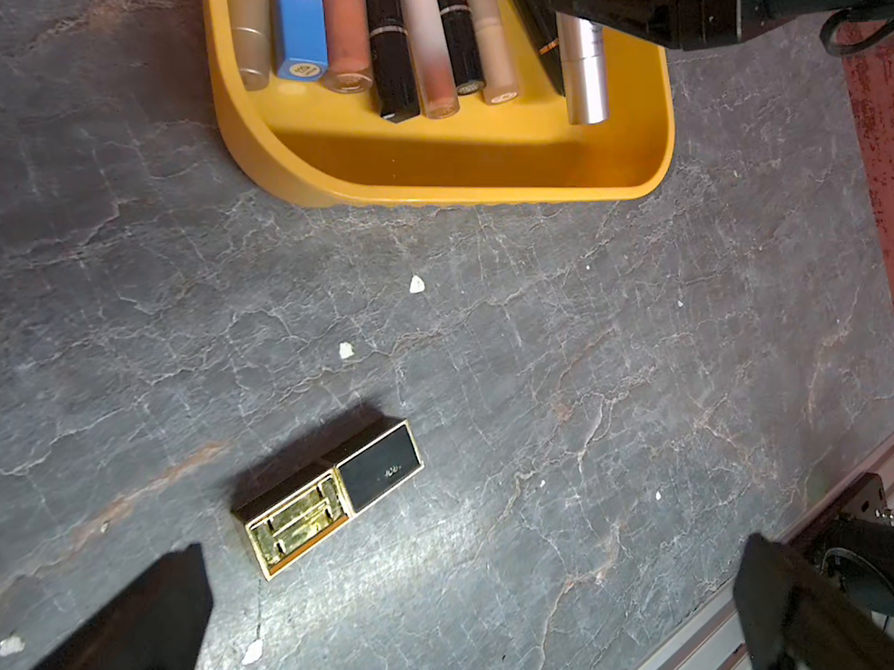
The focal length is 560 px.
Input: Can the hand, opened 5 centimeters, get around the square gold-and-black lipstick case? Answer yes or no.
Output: Yes
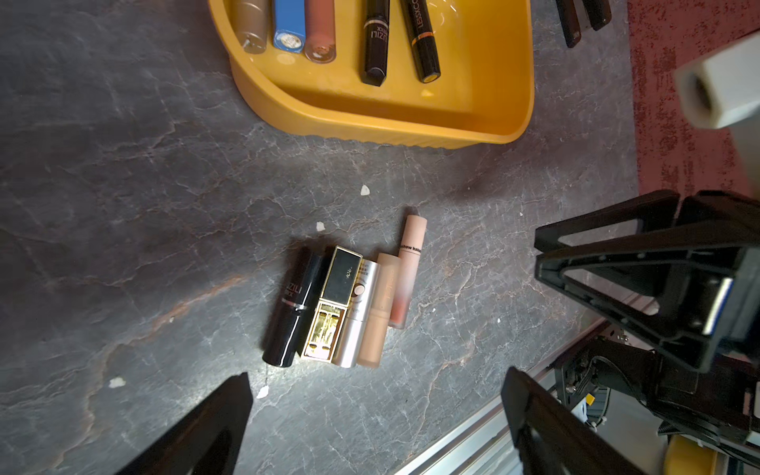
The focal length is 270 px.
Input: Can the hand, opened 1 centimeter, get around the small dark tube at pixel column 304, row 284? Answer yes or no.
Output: No
